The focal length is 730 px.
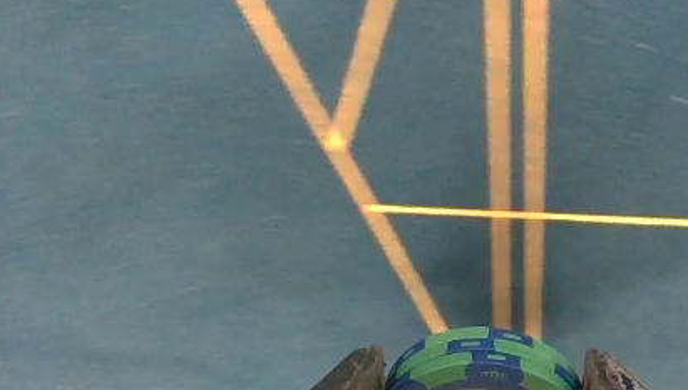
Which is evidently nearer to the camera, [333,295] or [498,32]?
[498,32]

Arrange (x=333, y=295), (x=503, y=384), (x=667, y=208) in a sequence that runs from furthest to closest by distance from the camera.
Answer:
(x=333, y=295) > (x=667, y=208) > (x=503, y=384)

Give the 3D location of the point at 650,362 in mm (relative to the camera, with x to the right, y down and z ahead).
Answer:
(73, 40, 163)

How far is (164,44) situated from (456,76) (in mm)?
56

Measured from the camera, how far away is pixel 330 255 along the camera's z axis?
0.165m

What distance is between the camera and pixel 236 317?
6.92 inches

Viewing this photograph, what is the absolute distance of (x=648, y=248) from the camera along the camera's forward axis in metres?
0.151

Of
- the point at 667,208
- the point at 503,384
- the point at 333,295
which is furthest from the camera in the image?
the point at 333,295

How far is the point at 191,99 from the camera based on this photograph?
156 mm

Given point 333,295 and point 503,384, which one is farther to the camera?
point 333,295

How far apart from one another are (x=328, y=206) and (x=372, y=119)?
0.022 meters

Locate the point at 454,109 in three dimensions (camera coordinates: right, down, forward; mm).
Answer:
(22, -17, 147)

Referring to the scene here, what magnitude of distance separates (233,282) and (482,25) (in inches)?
3.13

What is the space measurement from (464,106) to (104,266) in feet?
0.292

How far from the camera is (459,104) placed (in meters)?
0.146

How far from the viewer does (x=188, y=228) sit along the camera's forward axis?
0.168m

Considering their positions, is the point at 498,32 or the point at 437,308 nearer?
the point at 498,32

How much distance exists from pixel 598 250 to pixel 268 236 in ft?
0.238

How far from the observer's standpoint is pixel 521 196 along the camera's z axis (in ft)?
0.497

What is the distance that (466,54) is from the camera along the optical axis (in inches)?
5.58

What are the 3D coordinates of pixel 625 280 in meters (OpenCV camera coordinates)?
(0.063, 0.019, 0.155)

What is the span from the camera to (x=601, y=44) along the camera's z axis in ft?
0.447
